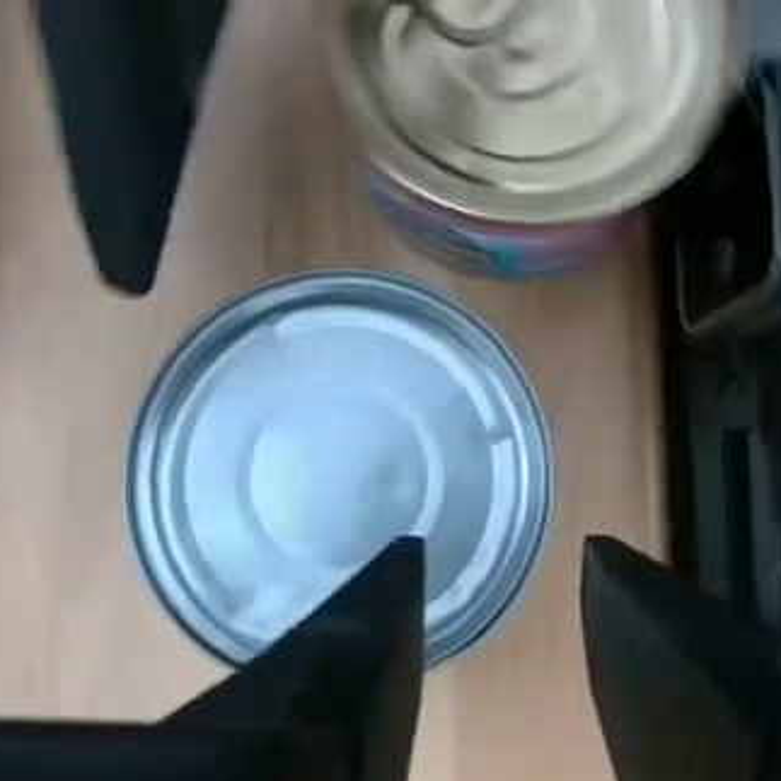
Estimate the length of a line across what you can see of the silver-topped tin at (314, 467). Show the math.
Real size: about 7.7 cm
Edges: (129, 465), (550, 470)
Apparent size = sqrt((550 - 129)^2 + (470 - 465)^2) = 421 px
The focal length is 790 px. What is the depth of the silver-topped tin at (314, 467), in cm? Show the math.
Depth = focal length * real size / apparent size = 790 * 7.7 / 421 = 14.4 cm
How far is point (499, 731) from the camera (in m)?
0.17
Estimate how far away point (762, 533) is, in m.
0.18
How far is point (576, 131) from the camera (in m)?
0.15
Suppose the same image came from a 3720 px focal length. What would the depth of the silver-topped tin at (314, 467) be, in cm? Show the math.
Depth = focal length * real size / apparent size = 3720 * 7.7 / 421 = 68.0 cm
